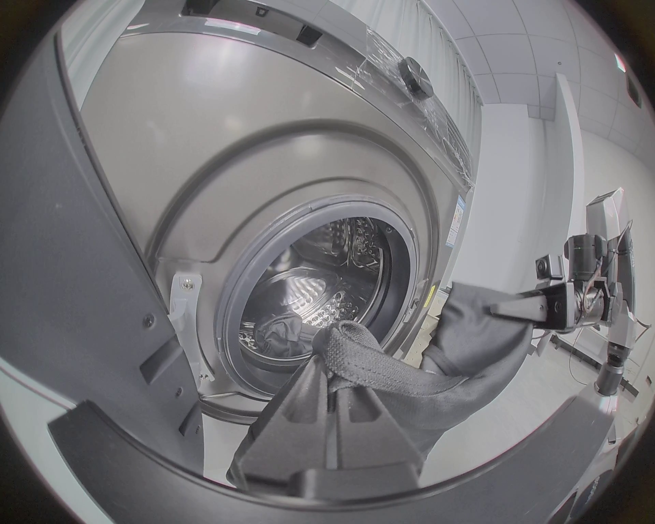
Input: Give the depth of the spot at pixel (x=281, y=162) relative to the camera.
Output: About 130 mm.
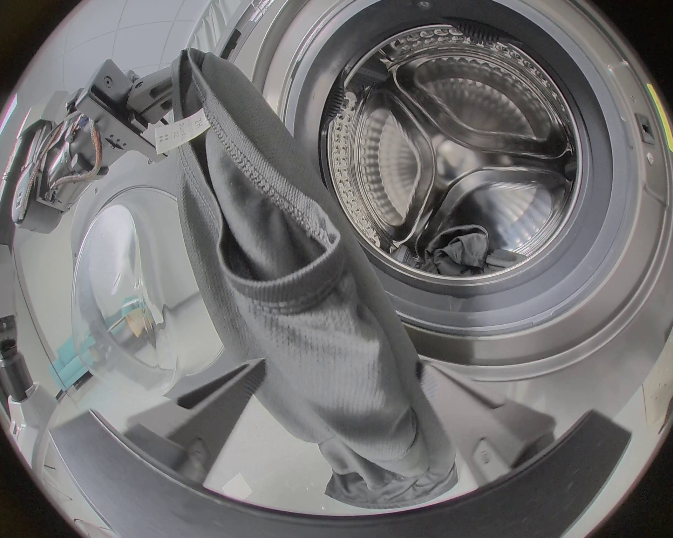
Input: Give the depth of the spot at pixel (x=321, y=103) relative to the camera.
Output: About 166 mm.
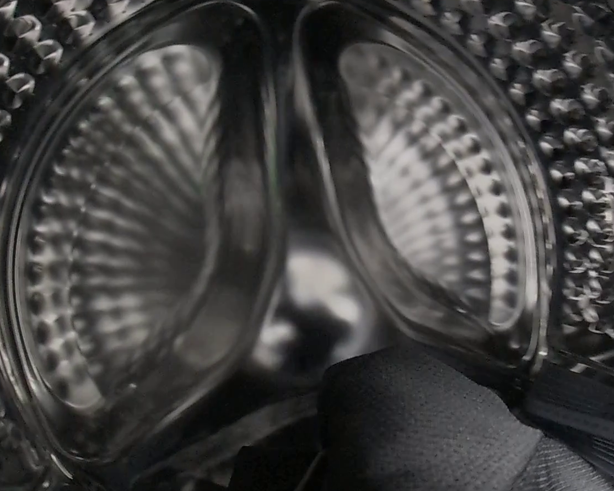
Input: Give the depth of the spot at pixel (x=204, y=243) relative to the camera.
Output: About 178 mm.
